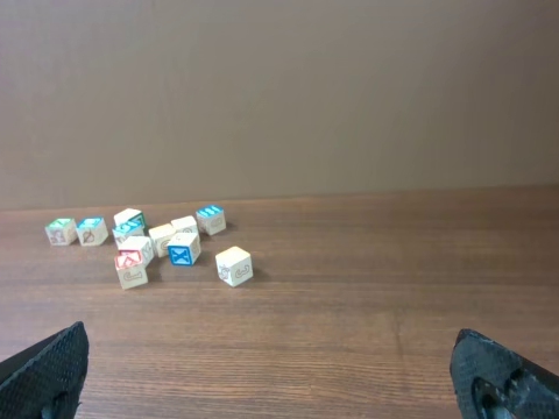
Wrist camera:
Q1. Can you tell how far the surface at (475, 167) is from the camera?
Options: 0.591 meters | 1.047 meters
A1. 0.591 meters

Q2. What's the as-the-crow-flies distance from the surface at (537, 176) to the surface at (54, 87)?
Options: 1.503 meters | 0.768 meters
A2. 0.768 meters

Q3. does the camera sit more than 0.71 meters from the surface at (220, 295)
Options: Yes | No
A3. No

